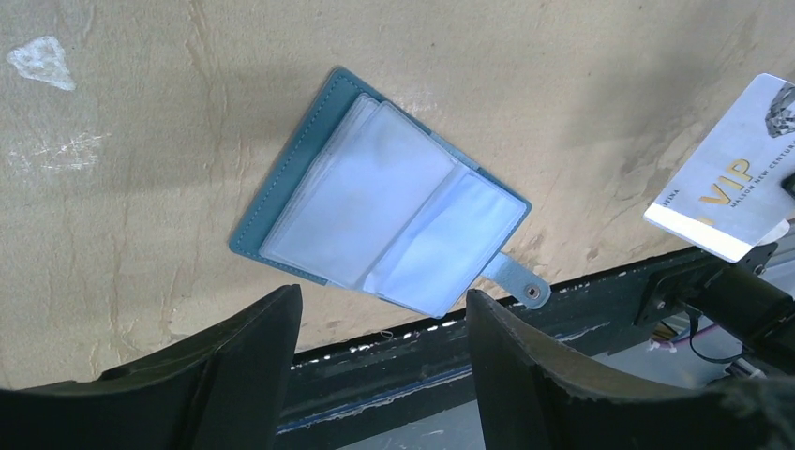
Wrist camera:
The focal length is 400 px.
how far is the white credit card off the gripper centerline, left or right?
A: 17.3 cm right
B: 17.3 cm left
A
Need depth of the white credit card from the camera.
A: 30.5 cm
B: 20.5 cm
B
